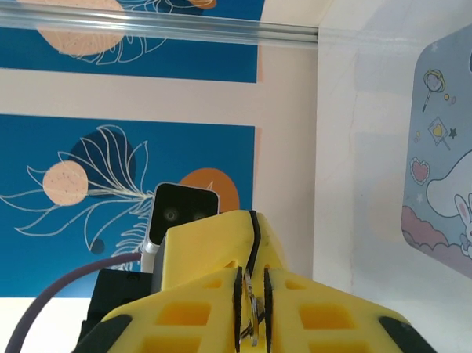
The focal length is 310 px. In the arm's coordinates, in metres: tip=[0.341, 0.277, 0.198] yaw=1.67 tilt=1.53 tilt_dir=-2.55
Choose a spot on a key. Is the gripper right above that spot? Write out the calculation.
Key: pixel (254, 322)
Spot straight below the gripper: (253, 282)
Gap right in the image ≈ -0.013 m
Gap up in the image ≈ -0.009 m
Image right, in the arm's axes = (cos(yaw), sin(yaw)) = (cos(1.67), sin(1.67)) = (-0.099, 0.995)
Image up, in the arm's axes = (-sin(yaw), cos(yaw)) = (-0.995, -0.099)
Move = gap right × image right + gap up × image up = -0.013 × (-0.099, 0.995) + (-0.009) × (-0.995, -0.099) = (0.010, -0.012) m
Target = tip + move = (0.341, 0.277) + (0.010, -0.012) = (0.351, 0.265) m
Length of the move = √(0.010² + (-0.012)²) = 0.016 m
Lined up (within 0.02 m)? 0.016 < 0.02, so yes
